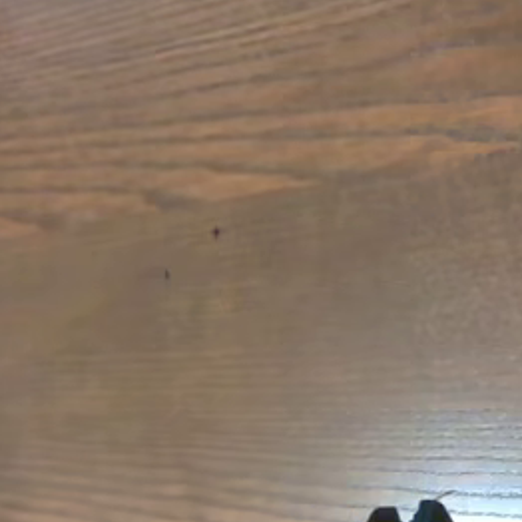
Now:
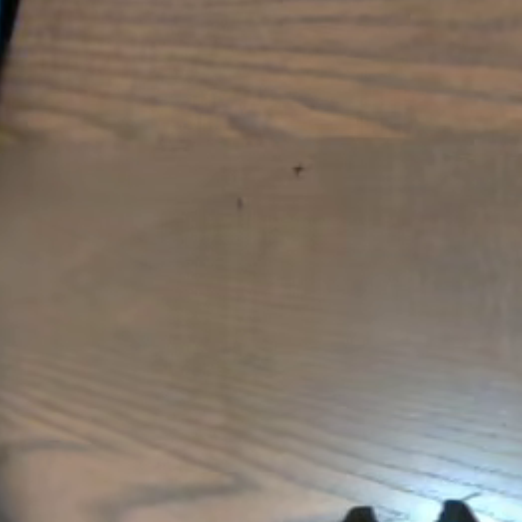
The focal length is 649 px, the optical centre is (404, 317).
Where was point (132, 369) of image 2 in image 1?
[88, 454]
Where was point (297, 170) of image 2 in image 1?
[215, 233]
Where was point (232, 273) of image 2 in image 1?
[169, 343]
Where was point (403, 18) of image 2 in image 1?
[291, 72]
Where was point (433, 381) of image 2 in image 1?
[377, 415]
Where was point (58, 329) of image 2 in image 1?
[10, 427]
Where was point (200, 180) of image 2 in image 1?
[124, 258]
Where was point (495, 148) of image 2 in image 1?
[396, 181]
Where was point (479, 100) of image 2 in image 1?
[374, 138]
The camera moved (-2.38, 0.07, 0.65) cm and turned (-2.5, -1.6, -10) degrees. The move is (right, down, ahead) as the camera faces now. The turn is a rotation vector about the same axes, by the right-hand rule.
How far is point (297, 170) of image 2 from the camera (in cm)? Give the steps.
Same point in image 1: (215, 233)
Lens distortion: small
Corrected for the turn = (215, 233) rotated by (2.5, 1.6, 10) degrees = (253, 175)
Shift in x = 253 - 297 = -44 px
Pixels from centre = 253 - 404 = -151 px
Depth = (focal length * move right - pixels from centre * move ahead) / shift = (649 * (-2.38) - (-151) * 0.65) / (-44) = (-1544.62 - (-98.15)) / (-44) = -1446.47 / (-44) = 32.9 cm
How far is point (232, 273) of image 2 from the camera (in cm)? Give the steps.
Same point in image 1: (169, 343)
Lens distortion: small
Corrected for the turn = (169, 343) rotated by (2.5, 1.6, 10) degrees = (191, 275)
Shift in x = 191 - 232 = -41 px
Pixels from centre = 191 - 404 = -213 px
Depth = (focal length * move right - pixels from centre * move ahead) / shift = (649 * (-2.38) - (-213) * 0.65) / (-41) = (-1544.62 - (-138.45)) / (-41) = -1406.17 / (-41) = 34.3 cm
